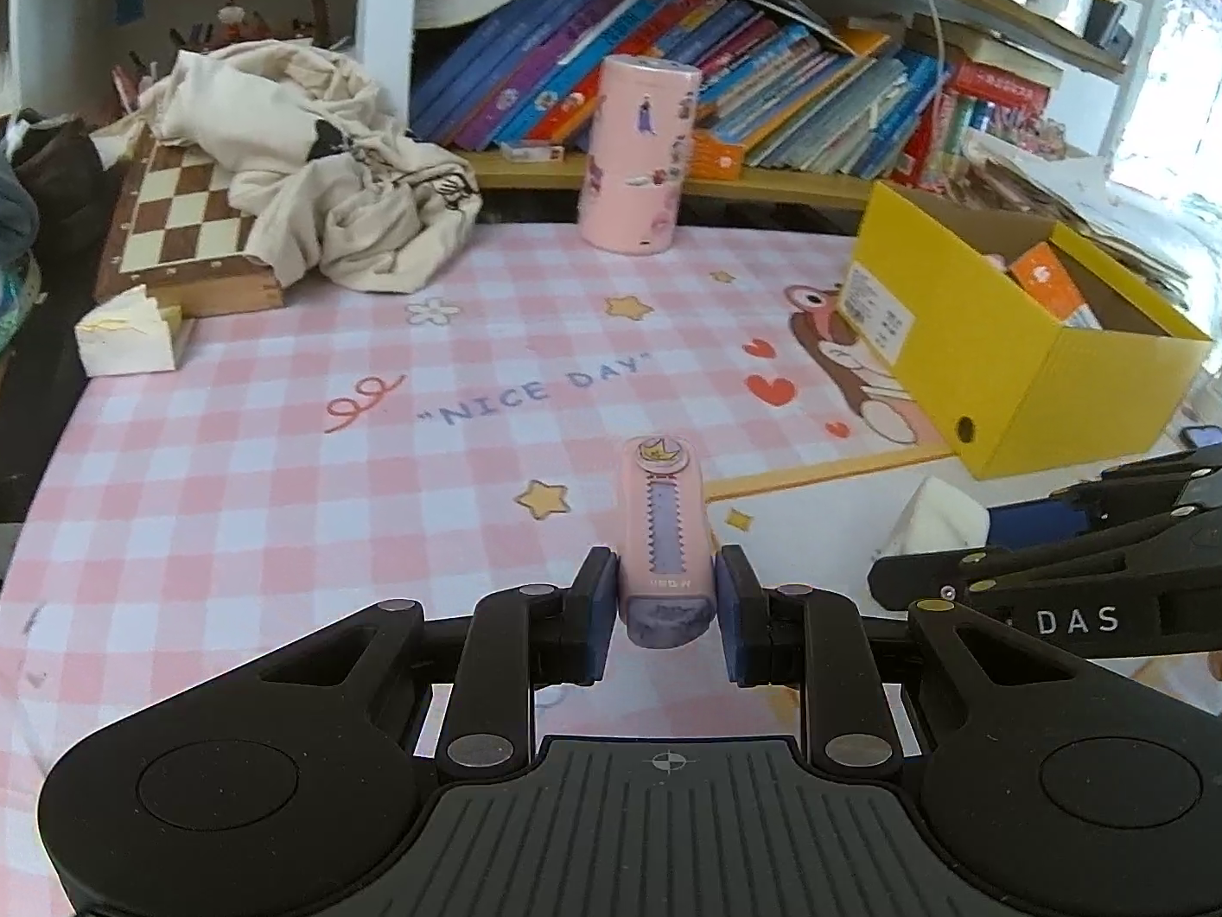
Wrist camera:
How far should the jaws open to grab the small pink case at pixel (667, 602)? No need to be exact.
About 2 cm.

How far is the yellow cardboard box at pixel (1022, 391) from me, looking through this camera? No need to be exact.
Looks like 34 cm.

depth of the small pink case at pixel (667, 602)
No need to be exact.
Roughly 14 cm.

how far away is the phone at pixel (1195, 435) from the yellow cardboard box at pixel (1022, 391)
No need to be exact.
approx 35 cm

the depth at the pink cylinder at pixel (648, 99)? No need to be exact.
46 cm, roughly.

